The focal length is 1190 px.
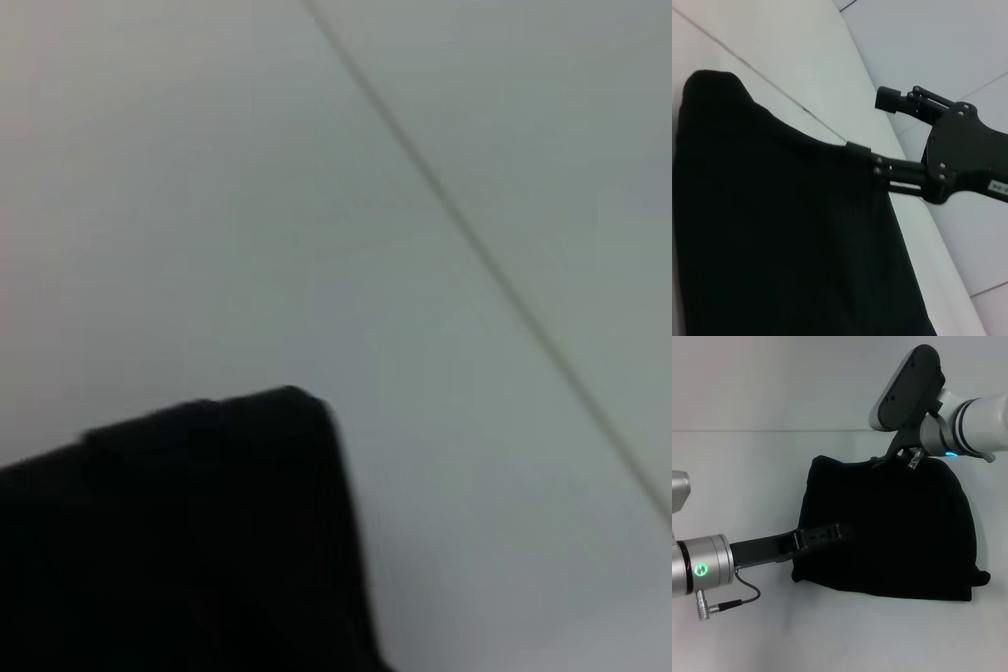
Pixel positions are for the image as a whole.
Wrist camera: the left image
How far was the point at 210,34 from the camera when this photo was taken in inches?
14.19

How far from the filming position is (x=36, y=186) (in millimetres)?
303

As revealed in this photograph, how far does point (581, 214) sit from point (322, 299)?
107 millimetres

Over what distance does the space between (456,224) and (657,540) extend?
0.108m

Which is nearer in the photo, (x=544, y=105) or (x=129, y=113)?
(x=129, y=113)

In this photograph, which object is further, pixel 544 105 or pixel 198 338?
pixel 544 105

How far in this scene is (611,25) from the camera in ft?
1.488

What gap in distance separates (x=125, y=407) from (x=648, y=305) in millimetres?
171

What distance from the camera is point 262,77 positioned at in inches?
14.10

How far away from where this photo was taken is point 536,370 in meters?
0.330

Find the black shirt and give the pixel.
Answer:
(107, 601)

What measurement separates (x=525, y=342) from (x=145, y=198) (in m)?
0.110

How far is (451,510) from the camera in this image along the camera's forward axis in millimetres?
291

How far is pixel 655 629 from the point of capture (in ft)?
0.960

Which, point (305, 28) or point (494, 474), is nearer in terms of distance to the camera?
point (494, 474)

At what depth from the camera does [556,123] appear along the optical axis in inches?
15.79

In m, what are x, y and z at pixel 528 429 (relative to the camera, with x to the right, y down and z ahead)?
(0.051, 0.025, 0.316)

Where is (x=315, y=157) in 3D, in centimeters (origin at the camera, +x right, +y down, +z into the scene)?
(-0.6, -5.2, 34.7)
